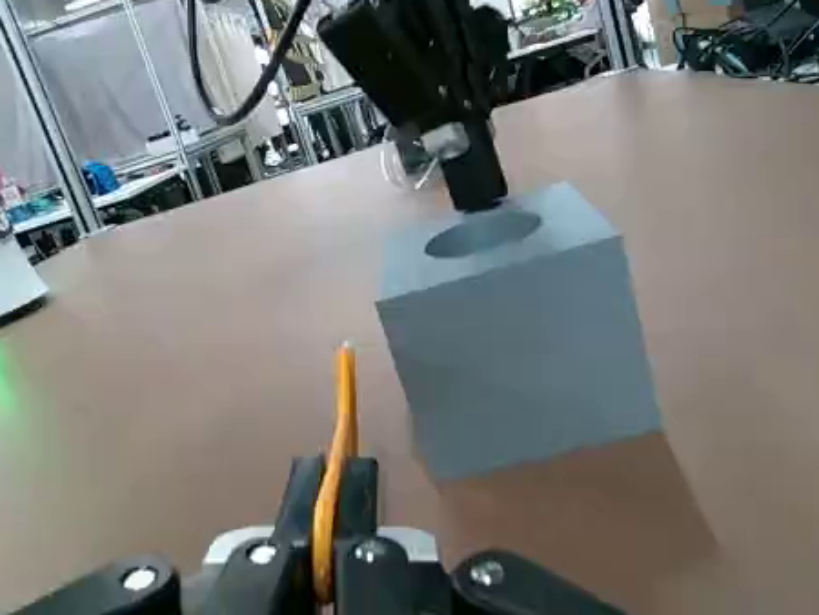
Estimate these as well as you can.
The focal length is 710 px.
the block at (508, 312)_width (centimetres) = 9
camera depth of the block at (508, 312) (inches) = 10
